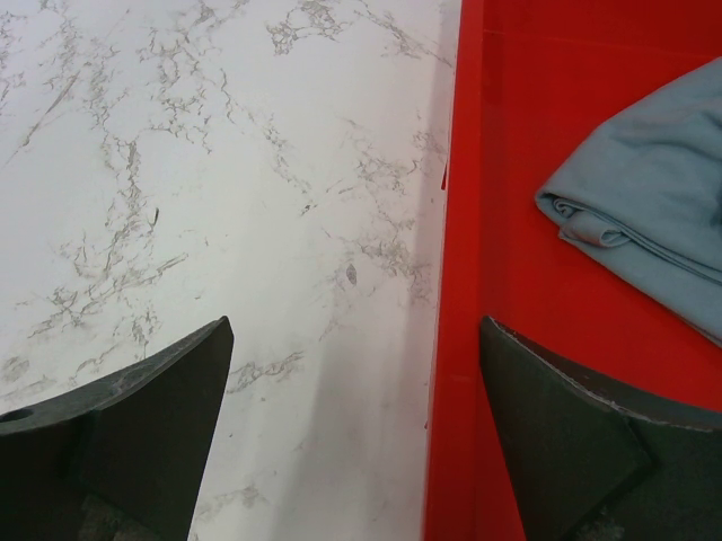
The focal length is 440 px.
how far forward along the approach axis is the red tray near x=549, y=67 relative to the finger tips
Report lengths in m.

0.274 m

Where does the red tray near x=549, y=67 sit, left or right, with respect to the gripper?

Right

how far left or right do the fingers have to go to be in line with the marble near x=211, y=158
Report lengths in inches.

Left by 3.8 in

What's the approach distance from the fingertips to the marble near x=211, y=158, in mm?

170 mm

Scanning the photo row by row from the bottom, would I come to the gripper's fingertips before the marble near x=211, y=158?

Yes

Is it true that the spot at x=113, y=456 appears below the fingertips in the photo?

Yes

